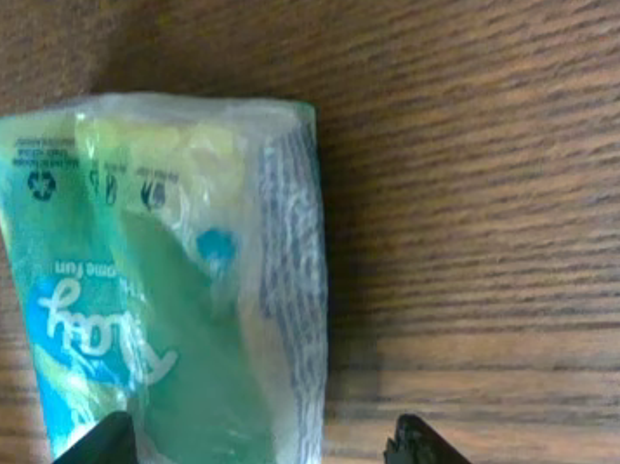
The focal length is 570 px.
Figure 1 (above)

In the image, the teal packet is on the left.
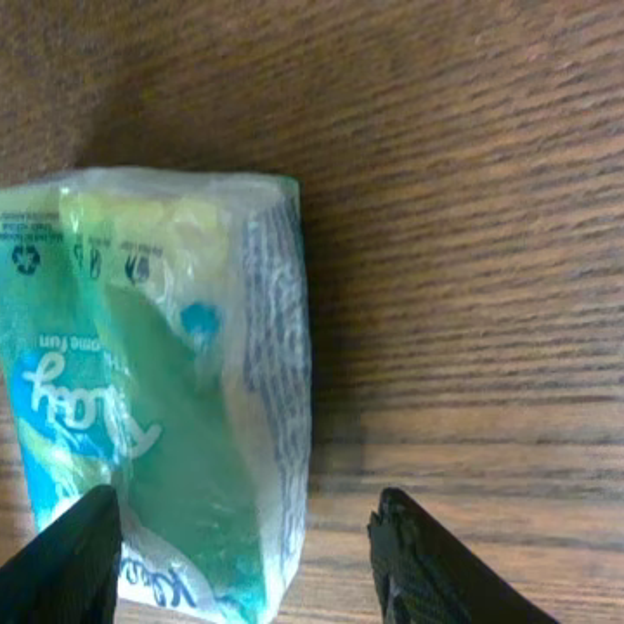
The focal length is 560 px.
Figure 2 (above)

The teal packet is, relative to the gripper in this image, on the left.
